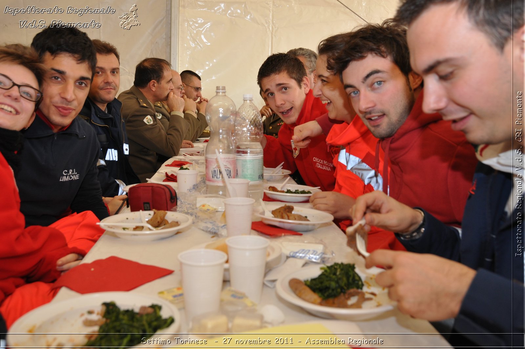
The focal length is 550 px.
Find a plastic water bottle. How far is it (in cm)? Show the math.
Pixel: (220, 141)
Edge pixels: (218, 193), (222, 86)
Size in pixels = √((222 - 218)² + (193 - 86)²) = 107 px
Actual size ≈ 34.1 cm
Distance = focal length · actual size / size in pixels = 550 · 34.1 / 107 = 175.3 cm
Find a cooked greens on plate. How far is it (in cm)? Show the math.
Pixel: (335, 280)
Edge pixels: (308, 286), (358, 275)
Size in pixels = √((358 - 308)² + (286 - 275)²) = 51 px
Actual size ≈ 8.1 cm
Distance = focal length · actual size / size in pixels = 550 · 8.1 / 51 = 87.4 cm
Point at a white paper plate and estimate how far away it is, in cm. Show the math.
Pixel: (334, 312)
Edge pixels: (275, 287), (394, 303)
Size in pixels = √((394 - 275)² + (303 - 287)²) = 120 px
Actual size ≈ 17.8 cm
Distance = focal length · actual size / size in pixels = 550 · 17.8 / 120 = 81.6 cm
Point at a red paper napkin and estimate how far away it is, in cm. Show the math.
Pixel: (110, 276)
Edge pixels: (54, 283), (173, 271)
Size in pixels = √((173 - 54)² + (283 - 271)²) = 120 px
Actual size ≈ 20.0 cm
Distance = focal length · actual size / size in pixels = 550 · 20.0 / 120 = 91.7 cm
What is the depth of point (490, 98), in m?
0.892
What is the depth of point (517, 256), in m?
0.991
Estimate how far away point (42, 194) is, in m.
1.538
